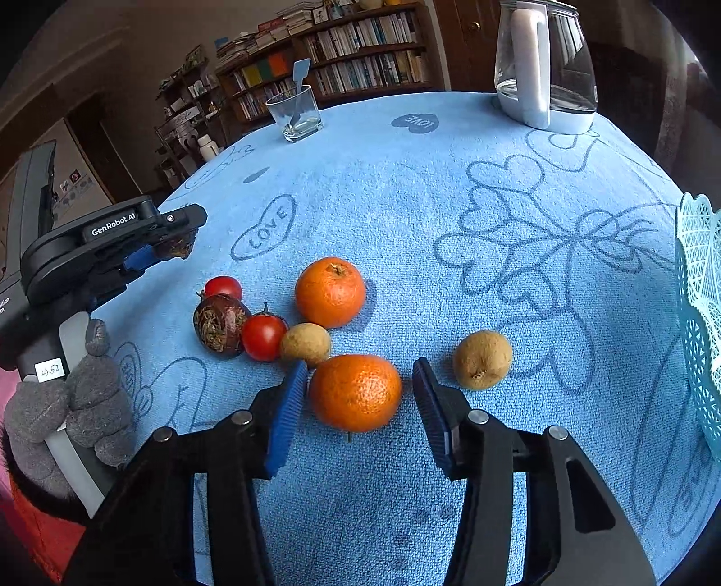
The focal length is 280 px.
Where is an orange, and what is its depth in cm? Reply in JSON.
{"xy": [354, 391], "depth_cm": 9.9}
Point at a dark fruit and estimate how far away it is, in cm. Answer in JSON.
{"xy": [219, 316], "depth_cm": 15.1}
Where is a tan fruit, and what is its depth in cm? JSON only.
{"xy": [481, 359], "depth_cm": 10.4}
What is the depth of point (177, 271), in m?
0.238
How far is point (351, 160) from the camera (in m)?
0.267
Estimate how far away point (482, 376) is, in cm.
10.3
